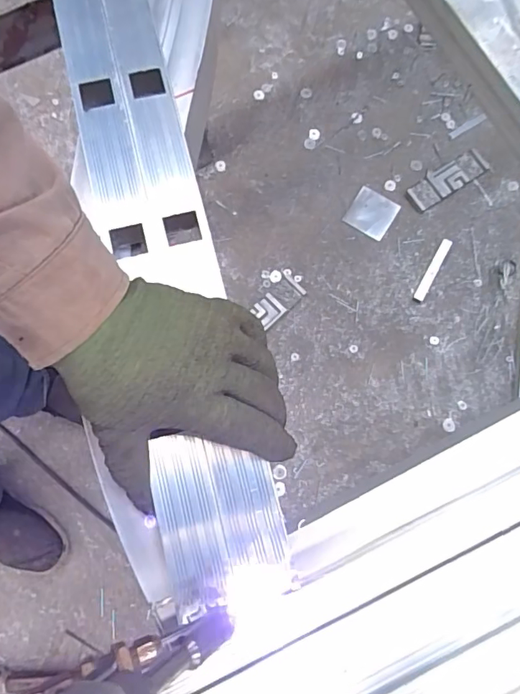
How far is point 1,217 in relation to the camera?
9.92 inches

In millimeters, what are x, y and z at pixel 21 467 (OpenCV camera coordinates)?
(-479, 241, 980)

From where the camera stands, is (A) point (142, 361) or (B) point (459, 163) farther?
(B) point (459, 163)

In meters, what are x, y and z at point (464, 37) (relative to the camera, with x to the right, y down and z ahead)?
(0.239, -0.362, 0.571)

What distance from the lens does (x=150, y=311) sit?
30.3 centimetres

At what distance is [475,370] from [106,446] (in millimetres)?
898

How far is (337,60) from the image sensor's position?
1.234 metres

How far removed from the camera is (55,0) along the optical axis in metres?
0.433

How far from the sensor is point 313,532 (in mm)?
344

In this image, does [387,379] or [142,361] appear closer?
[142,361]

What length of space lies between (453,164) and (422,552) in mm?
1049

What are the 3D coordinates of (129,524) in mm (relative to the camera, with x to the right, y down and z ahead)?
(-94, 128, 352)

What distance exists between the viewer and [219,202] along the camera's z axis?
1.142m

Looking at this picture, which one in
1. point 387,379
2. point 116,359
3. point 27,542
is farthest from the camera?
point 387,379

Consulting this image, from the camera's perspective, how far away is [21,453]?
98.8 cm

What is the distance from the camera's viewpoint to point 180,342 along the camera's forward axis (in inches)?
11.69

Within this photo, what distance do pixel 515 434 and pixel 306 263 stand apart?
0.788m

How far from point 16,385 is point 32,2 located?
57.3 cm

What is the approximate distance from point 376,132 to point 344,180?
0.510 feet

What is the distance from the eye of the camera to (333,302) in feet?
3.508

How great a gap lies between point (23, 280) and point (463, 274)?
100.5 cm

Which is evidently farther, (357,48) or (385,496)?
(357,48)

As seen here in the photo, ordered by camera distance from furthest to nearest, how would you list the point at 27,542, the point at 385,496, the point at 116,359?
the point at 27,542, the point at 385,496, the point at 116,359
